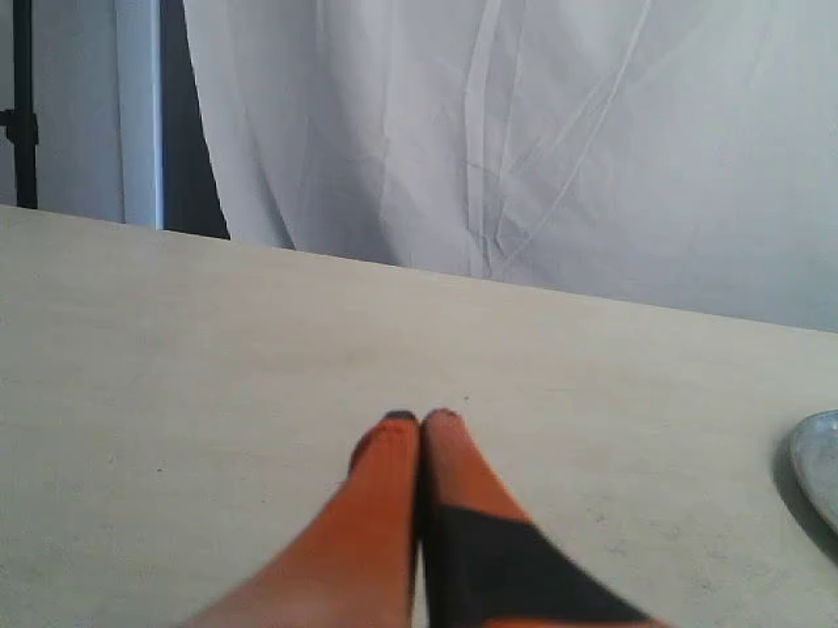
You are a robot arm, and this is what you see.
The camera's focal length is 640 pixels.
How much distance separates the camera from the shiny steel plate located at x=819, y=461? Answer in a sentence. Its depth is about 435 millimeters.
What is the lateral distance, with direction, from the gripper tips to the shiny steel plate located at x=819, y=461? Tell me briefly. Around 267 millimeters right.
In the gripper's own coordinates, how far up or down is the shiny steel plate located at x=819, y=461 from its approach axis? Tell me briefly. About 192 millimeters down.
